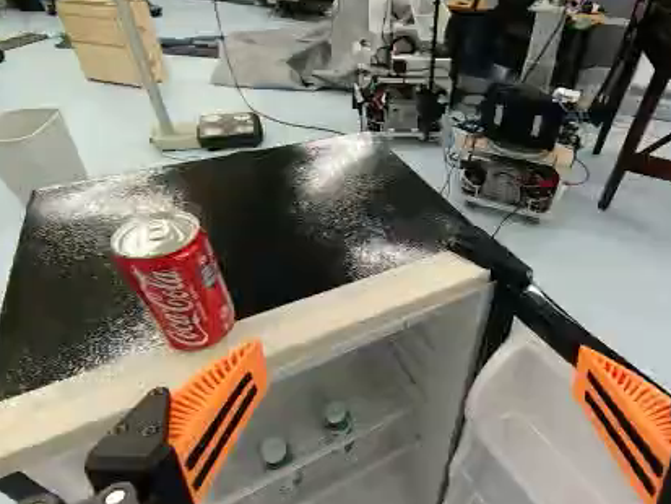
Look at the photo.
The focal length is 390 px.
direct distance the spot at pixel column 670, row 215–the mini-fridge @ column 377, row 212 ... 2.08 metres.
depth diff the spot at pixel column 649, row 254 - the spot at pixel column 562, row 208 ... -0.33 metres.
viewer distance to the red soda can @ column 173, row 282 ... 0.30 metres.
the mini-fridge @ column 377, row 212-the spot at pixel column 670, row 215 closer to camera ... The mini-fridge @ column 377, row 212.
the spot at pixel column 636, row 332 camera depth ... 1.19 metres.
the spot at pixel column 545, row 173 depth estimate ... 1.59 metres.
